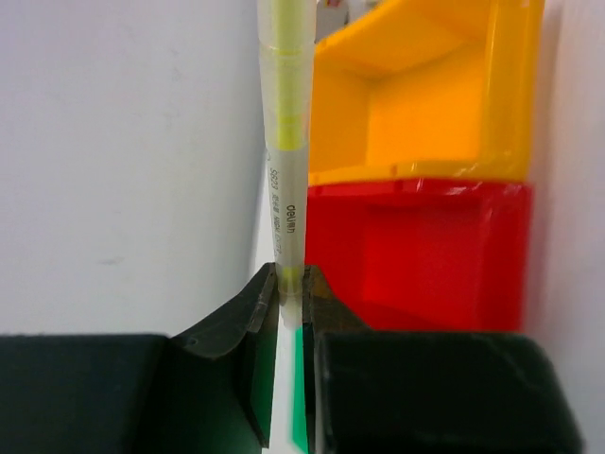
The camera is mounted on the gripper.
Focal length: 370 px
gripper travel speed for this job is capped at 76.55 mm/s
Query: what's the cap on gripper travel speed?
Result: 76.55 mm/s
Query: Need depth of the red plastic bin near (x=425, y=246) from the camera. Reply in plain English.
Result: It's roughly 30.6 centimetres from the lens.
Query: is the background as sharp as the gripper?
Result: no, the background is blurrier than the gripper.
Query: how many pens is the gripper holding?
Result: the gripper is holding one pen.
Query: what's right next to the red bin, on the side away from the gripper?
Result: an orange-yellow bin sits right next to it.
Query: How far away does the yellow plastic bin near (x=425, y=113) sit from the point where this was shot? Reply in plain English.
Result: That's 30.5 centimetres.
